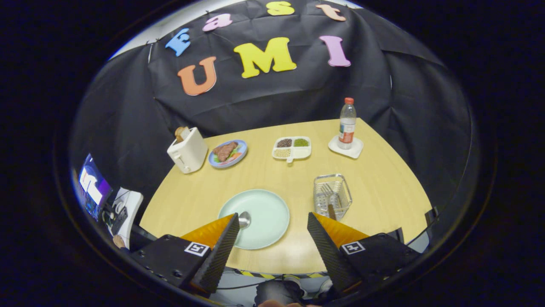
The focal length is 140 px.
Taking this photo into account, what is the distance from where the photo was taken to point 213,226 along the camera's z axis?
10.0cm

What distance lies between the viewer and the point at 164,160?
2.774 feet

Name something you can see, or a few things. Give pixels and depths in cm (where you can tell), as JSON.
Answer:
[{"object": "white toaster", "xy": [187, 150], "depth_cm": 48.7}, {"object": "water bottle", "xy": [347, 123]}, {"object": "metal spoon", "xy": [244, 220], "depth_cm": 31.7}, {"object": "monitor", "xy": [91, 185]}, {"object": "wire cutlery holder", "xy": [332, 195]}, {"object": "white divided dish", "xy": [292, 148], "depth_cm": 55.1}]

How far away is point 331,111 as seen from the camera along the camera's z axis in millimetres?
854

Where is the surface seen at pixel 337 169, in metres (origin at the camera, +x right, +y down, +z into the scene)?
(0.204, 0.049, 0.429)

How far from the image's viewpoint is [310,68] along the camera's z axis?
0.658 m

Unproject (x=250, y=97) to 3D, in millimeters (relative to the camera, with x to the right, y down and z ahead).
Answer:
(-162, -436, 792)

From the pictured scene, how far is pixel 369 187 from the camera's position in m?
0.332

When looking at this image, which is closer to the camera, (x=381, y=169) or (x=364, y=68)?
(x=381, y=169)

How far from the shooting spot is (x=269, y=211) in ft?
1.115

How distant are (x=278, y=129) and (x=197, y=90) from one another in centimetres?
65.9

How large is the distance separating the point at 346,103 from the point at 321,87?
46.2cm

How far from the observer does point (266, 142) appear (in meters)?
0.651

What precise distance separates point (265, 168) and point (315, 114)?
61.4cm

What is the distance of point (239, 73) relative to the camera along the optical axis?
68.7 centimetres

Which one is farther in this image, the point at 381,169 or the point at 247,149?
the point at 247,149

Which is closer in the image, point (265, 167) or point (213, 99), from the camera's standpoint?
point (265, 167)

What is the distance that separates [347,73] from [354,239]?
39.04 inches
